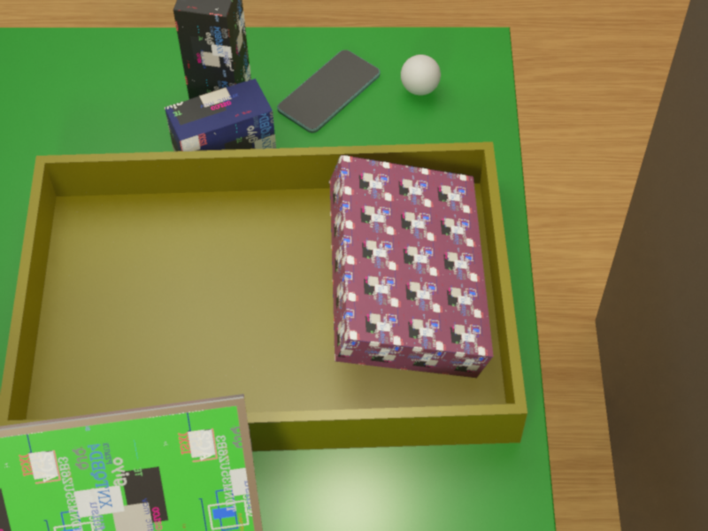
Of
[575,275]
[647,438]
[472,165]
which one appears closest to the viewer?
[472,165]

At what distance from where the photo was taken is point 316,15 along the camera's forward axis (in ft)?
9.963

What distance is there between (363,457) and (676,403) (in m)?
0.656

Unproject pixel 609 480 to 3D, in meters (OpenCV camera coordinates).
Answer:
(0.491, 0.414, 2.315)

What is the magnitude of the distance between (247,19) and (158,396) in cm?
175.4

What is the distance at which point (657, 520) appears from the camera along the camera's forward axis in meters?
1.971

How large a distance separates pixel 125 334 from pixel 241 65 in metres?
0.409

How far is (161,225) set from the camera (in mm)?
1603

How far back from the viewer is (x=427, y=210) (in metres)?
1.525

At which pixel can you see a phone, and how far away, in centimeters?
(328,91), 172.9 centimeters

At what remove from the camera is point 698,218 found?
1732 mm

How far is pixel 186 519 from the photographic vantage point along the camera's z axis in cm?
129.2

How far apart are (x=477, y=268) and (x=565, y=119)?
4.684 ft

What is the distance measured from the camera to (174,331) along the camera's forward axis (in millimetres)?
1509

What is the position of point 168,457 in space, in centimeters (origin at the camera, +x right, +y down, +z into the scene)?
(-19.4, 20.1, 126.0)

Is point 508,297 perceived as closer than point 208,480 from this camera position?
No

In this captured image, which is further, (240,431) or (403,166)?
(403,166)

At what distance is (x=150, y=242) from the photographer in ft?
5.206
